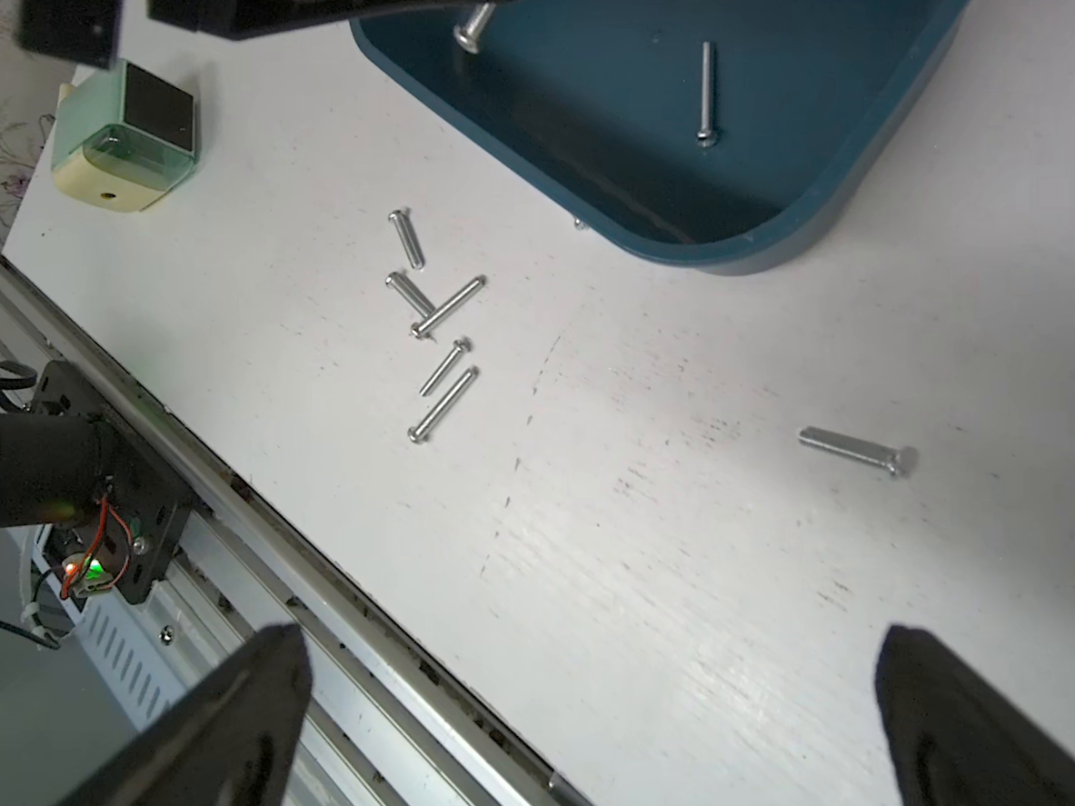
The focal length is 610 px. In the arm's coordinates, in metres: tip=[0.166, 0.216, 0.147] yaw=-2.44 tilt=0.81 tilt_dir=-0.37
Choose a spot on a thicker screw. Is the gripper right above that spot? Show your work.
Thicker screw: at (420, 432)
Going straight down, the gripper lands at: (757, 549)
Gap right in the image ≈ -0.154 m
Gap up in the image ≈ 0.040 m
Image right, in the arm's axes = (cos(yaw), sin(yaw)) = (cos(-2.44), sin(-2.44)) = (-0.764, -0.645)
Image up, in the arm's axes = (-sin(yaw), cos(yaw)) = (0.645, -0.764)
Move = gap right · image right + gap up · image up = -0.154 · (-0.764, -0.645) + 0.040 · (0.645, -0.764) = (0.143, 0.069) m
Goal = tip + move = (0.166, 0.216) + (0.143, 0.069) = (0.309, 0.285) m
Length of the move = √(0.143² + 0.069²) = 0.159 m
Lined up (within 0.02 m)? 0.159 ≥ 0.02, so no
